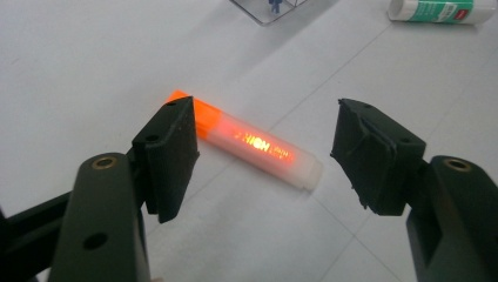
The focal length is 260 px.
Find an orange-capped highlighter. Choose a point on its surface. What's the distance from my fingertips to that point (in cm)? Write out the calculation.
Where the fingertips would meet: pixel (260, 130), depth ≈ 10.8 cm
Orange-capped highlighter: pixel (264, 150), depth ≈ 17.3 cm
Ahead = object depth − fingertip depth = 17.3 − 10.8 = 6.5 cm
Right of the fingertips ≈ 0.6 cm
Down from the fingertips ≈ 1.1 cm
Distance = √(ahead² + right² + down²) = √(6.5² + 0.6² + 1.1²) = 6.6 cm
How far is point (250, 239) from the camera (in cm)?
16.2
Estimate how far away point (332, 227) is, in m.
0.17
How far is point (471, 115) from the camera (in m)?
0.22
